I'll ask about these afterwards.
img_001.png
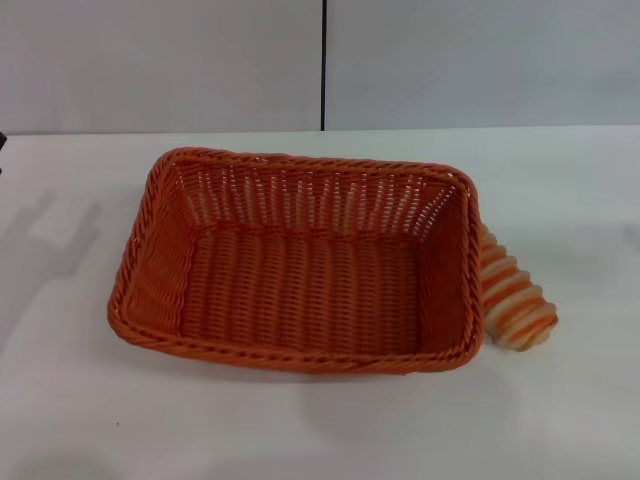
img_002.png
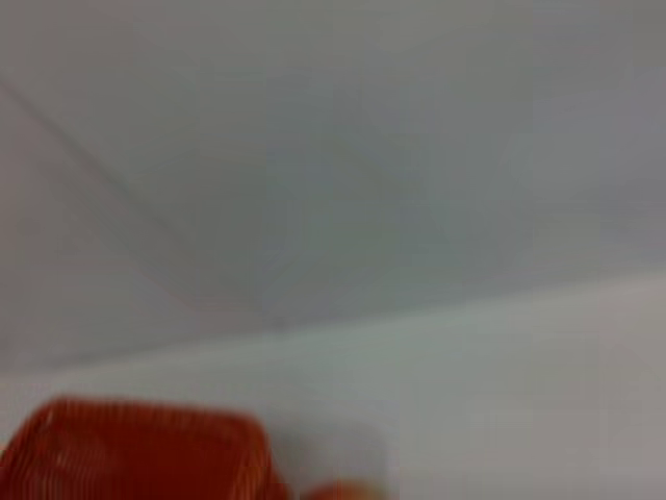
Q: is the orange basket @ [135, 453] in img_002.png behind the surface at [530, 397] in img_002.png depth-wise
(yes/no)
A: Yes.
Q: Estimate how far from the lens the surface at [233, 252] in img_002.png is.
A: 0.491 m.
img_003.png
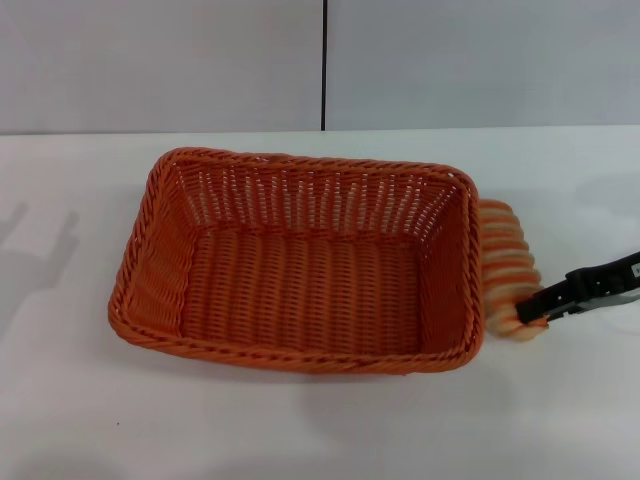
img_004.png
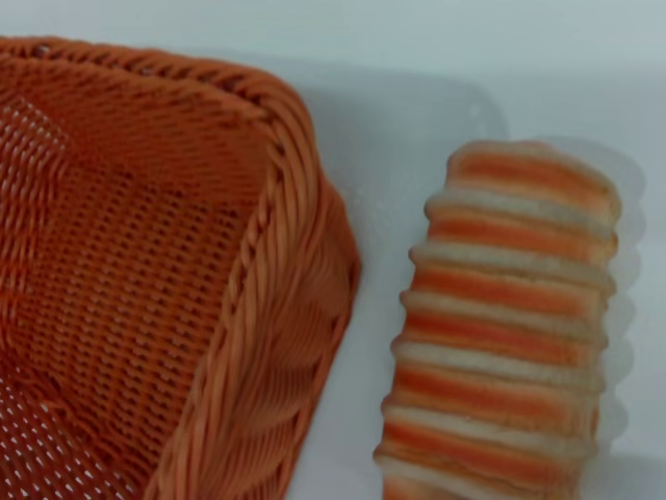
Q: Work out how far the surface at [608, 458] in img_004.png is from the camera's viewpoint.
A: 0.232 m.
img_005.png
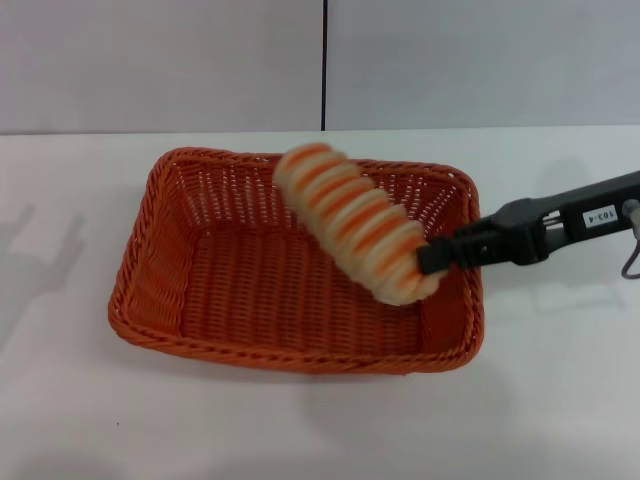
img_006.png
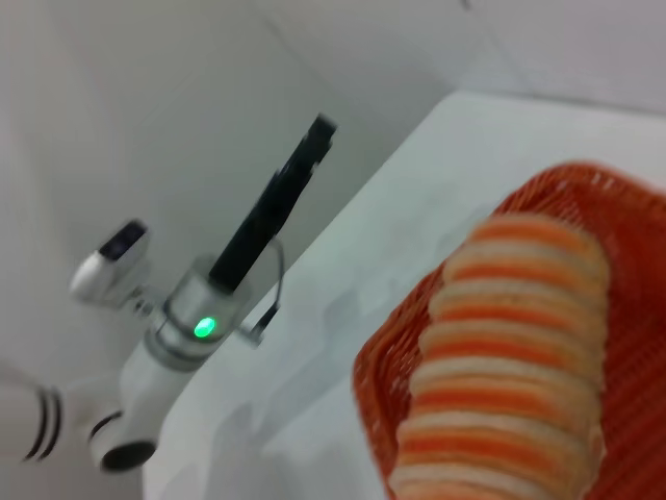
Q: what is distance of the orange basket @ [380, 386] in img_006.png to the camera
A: 0.447 m.
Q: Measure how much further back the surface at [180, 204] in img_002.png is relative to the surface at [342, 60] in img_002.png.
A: 0.107 m.
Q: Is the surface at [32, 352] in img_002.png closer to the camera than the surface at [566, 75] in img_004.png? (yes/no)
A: No.
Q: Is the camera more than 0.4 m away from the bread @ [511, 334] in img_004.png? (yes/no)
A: No.
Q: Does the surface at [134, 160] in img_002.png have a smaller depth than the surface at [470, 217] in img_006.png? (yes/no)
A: Yes.
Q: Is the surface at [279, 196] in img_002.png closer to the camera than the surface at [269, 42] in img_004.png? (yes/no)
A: No.
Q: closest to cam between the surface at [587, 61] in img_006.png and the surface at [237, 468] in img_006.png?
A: The surface at [587, 61] in img_006.png.
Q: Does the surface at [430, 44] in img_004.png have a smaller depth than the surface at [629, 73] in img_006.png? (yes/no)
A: Yes.
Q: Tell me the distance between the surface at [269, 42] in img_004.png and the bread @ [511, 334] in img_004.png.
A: 0.213 m.
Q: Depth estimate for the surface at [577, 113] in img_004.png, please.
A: 0.255 m.
